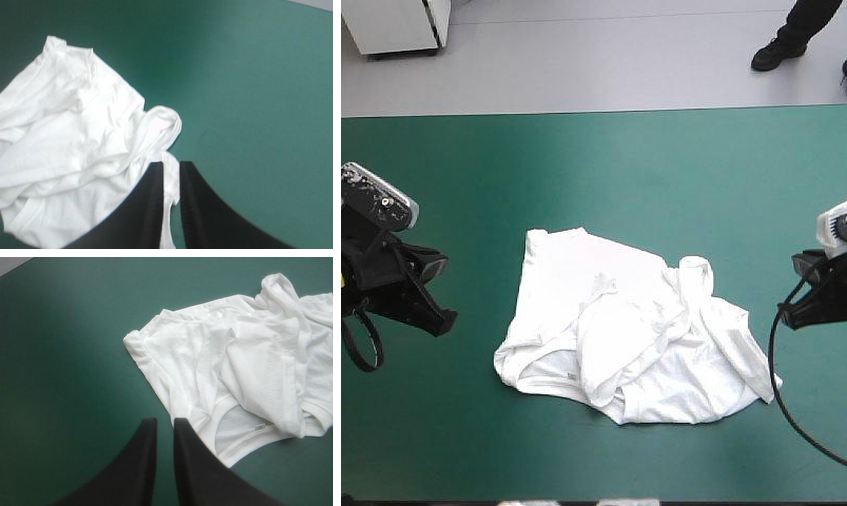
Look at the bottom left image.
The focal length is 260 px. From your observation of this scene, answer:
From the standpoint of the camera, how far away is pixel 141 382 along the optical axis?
450 mm

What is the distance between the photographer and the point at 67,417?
0.443m

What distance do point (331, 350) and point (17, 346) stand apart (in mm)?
569

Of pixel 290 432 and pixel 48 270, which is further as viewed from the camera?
pixel 48 270

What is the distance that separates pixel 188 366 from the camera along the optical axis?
0.445m

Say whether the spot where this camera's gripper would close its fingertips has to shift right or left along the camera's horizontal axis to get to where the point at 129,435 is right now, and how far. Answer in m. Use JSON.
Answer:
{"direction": "left", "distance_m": 0.059}

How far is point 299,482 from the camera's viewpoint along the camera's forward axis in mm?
367

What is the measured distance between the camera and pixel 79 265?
570 millimetres

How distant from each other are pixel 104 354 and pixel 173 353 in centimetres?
12.9

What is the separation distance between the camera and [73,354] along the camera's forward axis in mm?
488

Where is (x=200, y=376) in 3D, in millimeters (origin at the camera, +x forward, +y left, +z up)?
(435, -61, -14)

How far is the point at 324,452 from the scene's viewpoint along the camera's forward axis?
0.377 metres

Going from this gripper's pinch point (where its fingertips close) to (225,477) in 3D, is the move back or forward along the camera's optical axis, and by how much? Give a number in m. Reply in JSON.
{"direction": "back", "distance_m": 0.049}

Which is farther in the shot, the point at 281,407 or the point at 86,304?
the point at 86,304

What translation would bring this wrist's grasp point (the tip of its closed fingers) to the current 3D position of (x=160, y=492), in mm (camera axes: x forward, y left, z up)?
(263, 7, -152)

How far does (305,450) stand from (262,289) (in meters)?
0.289

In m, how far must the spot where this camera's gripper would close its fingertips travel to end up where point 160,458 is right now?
0.300

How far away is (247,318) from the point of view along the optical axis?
46.5 centimetres

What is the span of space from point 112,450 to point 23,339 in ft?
0.954

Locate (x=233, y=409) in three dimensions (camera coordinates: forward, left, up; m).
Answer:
(0.412, -0.110, -0.065)

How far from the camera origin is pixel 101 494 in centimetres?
6.2

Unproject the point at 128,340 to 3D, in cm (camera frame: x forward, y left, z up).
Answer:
(46.6, 6.5, 5.2)

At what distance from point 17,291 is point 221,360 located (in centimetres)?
46.2

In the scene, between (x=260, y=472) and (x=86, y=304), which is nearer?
(x=260, y=472)

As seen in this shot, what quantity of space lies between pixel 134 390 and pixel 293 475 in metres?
0.273
